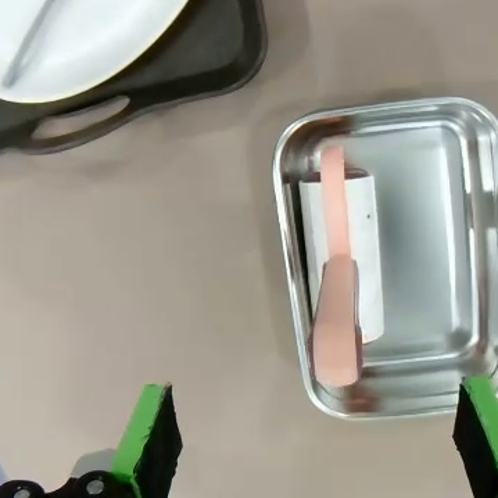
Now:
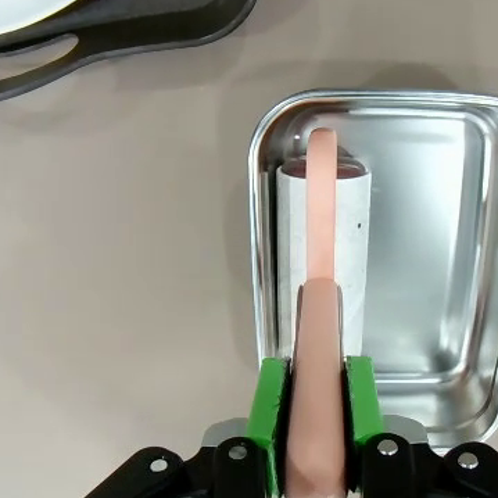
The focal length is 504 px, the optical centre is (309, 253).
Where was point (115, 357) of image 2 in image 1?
[175, 368]
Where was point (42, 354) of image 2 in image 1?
[108, 374]
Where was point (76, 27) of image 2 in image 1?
[127, 89]
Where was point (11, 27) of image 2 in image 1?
[72, 91]
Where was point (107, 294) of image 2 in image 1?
[165, 311]
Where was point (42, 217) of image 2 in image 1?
[106, 249]
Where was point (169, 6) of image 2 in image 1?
[200, 67]
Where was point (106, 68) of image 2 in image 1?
[153, 121]
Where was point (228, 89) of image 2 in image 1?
[252, 128]
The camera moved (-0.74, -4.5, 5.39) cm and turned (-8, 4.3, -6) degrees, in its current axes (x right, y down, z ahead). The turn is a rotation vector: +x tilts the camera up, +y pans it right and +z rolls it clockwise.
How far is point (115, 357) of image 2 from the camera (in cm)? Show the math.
Same point in image 1: (175, 368)
Lens distortion: too large to triangulate
Estimated depth ≈ 31.2 cm
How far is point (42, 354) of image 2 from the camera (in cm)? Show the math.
Same point in image 1: (108, 374)
Lens distortion: too large to triangulate
Estimated depth ≈ 31.7 cm
